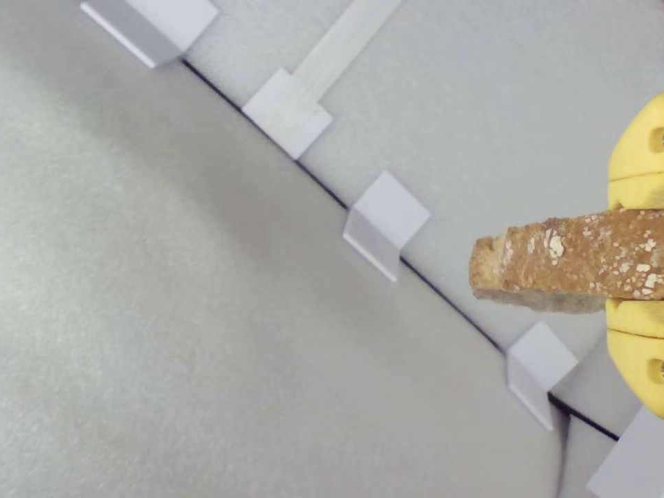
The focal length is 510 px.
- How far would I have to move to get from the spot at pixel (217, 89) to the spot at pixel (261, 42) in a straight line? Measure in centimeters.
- ~7.0 centimeters
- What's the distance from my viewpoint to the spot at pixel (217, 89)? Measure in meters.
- 0.537 meters from the camera.
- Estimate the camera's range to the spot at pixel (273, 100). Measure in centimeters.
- About 55.8 centimeters from the camera.
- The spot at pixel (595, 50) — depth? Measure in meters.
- The spot at pixel (595, 50) sits about 0.597 meters away.
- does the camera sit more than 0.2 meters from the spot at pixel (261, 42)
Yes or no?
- yes
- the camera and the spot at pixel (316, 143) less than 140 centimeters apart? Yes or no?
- yes
